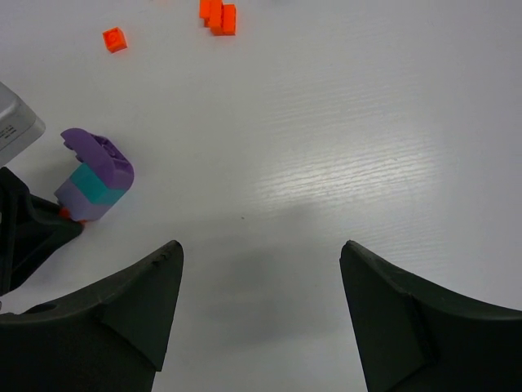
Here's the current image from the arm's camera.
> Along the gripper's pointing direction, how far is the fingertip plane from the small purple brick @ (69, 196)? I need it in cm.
9.7 centimeters ahead.
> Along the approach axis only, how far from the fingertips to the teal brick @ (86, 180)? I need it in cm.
Something like 10.6 centimeters.
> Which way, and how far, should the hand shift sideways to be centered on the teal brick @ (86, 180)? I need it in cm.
That's 14.5 centimeters to the left.
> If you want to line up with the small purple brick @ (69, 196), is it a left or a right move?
Confirmed: left.
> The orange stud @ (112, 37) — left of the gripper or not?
Yes.
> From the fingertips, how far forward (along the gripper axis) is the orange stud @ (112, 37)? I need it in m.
Close to 0.220 meters.
